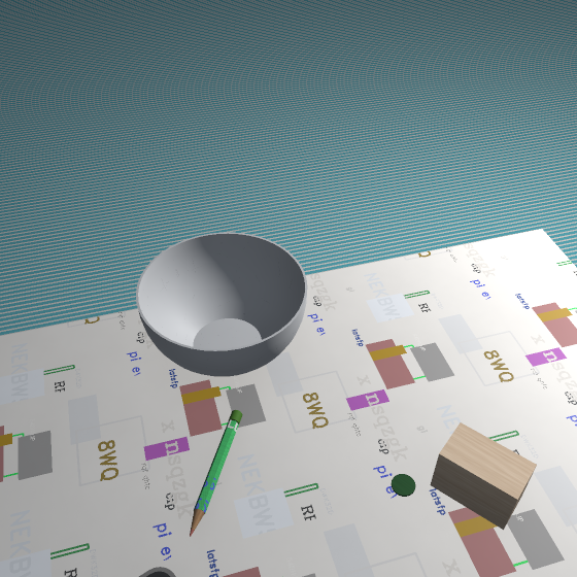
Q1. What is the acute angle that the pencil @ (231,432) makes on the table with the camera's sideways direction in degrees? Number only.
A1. 75

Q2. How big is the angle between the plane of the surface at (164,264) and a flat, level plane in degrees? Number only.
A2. 85

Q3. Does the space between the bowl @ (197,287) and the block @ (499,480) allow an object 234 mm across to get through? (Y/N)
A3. N

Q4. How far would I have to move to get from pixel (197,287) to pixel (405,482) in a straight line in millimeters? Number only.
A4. 265

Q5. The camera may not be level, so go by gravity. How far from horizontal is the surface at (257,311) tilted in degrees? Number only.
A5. 41

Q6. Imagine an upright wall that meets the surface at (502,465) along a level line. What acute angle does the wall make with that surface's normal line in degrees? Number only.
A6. 0

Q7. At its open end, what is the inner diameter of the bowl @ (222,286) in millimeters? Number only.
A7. 143

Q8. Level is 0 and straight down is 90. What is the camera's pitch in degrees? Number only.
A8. 44

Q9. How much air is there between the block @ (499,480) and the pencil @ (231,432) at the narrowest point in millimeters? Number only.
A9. 162

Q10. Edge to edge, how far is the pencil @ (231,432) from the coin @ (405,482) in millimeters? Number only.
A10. 132

